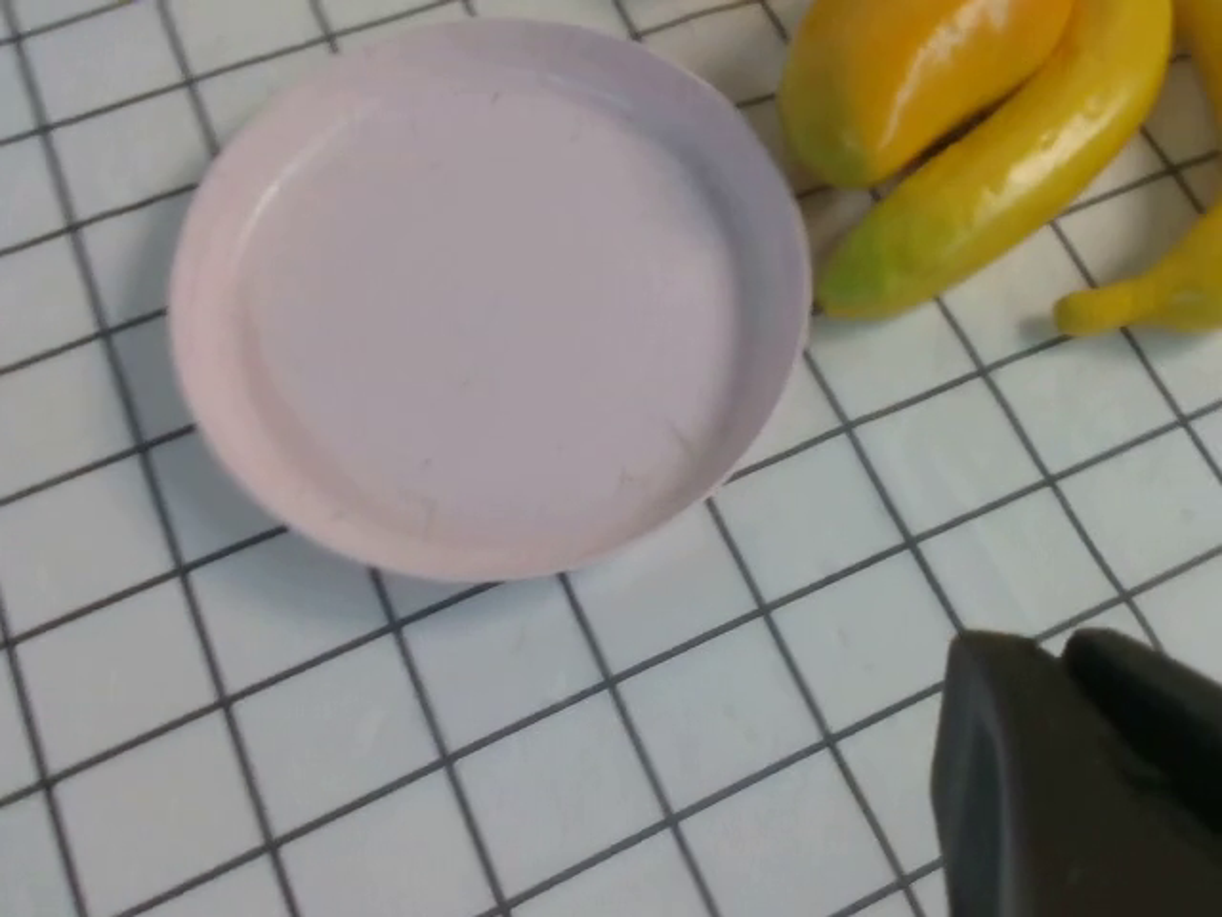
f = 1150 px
Could you tell me the width of the pink plate at x=478, y=285?
Answer: about 18.2 centimetres
Work out how far the pink plate at x=478, y=285 is from the camera's viewpoint.
Answer: about 34.6 centimetres
